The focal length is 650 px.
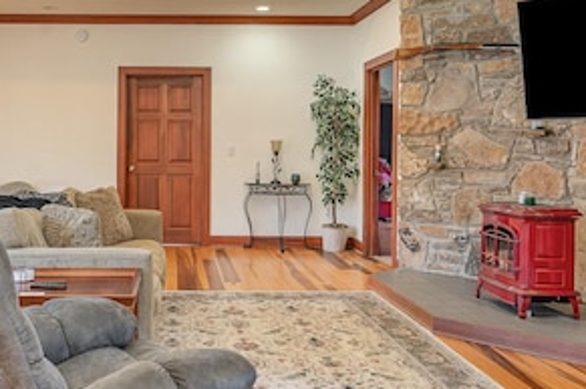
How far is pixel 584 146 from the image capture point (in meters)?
4.98

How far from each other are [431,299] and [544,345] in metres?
0.88

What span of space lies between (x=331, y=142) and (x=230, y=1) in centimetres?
191

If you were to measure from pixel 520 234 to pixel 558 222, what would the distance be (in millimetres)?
229

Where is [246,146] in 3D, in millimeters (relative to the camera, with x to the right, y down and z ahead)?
(-544, -554, 7407)

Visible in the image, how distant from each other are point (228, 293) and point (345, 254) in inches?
90.8

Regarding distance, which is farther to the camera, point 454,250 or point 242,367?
point 454,250

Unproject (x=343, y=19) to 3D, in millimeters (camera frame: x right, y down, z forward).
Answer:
(533, -1966, 7400)

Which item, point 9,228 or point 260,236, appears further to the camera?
point 260,236

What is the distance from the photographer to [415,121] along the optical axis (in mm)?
5701

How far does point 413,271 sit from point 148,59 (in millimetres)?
3628

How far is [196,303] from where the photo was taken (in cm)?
476

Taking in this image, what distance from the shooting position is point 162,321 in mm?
4231

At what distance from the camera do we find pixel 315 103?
24.4ft

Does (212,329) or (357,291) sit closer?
(212,329)

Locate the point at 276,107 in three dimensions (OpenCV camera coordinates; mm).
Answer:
(-205, -988, 7432)

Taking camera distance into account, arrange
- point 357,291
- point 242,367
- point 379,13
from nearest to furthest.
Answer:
point 242,367, point 357,291, point 379,13

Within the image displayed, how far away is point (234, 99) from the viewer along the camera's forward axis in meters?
7.34

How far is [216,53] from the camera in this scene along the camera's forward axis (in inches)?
286

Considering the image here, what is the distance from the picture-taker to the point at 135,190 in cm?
732

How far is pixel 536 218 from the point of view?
4390mm

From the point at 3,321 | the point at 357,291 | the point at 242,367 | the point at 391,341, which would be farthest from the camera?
the point at 357,291

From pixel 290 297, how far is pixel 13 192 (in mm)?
2632
